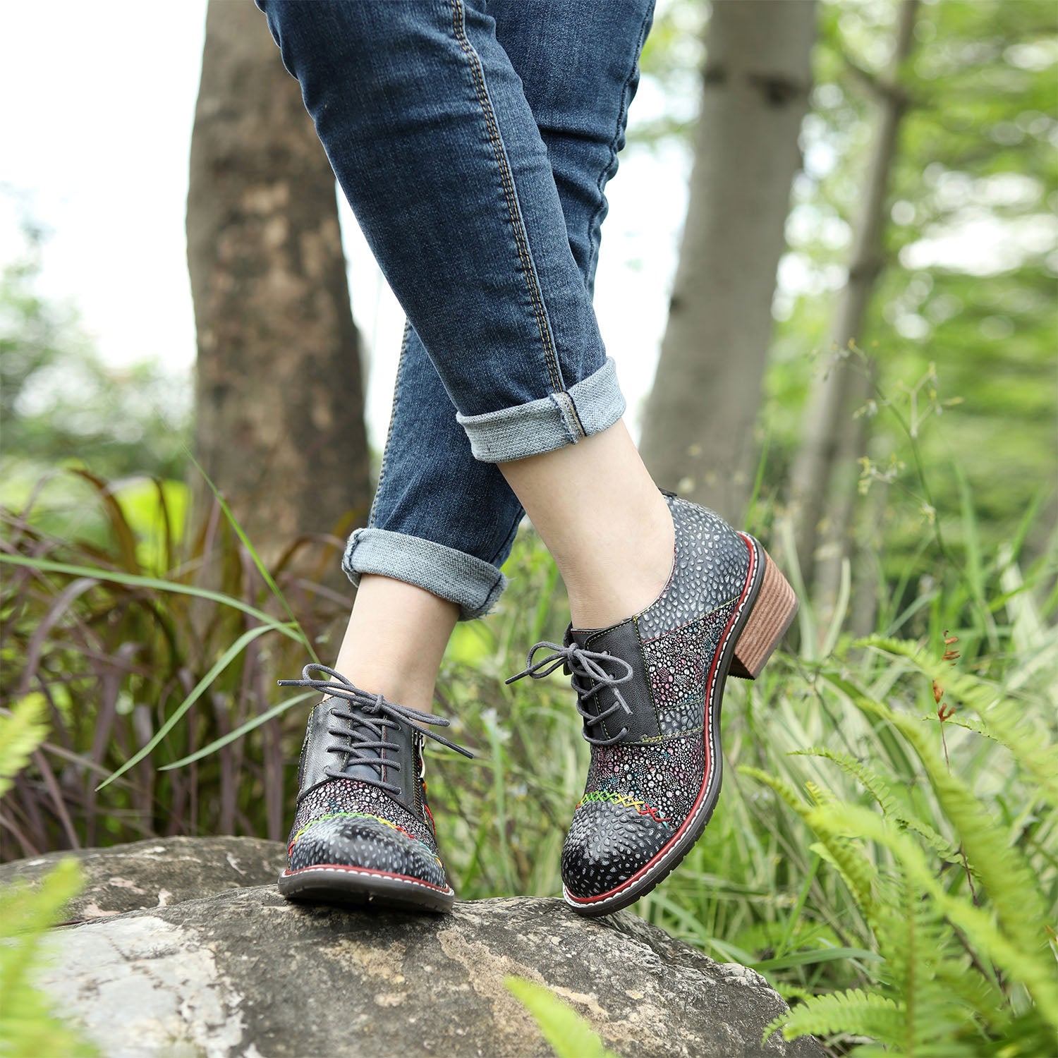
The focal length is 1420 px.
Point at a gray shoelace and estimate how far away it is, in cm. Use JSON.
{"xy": [366, 724], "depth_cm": 77.9}
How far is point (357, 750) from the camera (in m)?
0.772
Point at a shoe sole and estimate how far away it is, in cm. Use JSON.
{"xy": [730, 659], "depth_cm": 84.8}
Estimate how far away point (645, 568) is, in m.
0.800
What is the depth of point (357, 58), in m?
0.692
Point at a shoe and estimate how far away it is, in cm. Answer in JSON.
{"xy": [664, 706], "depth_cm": 79.8}
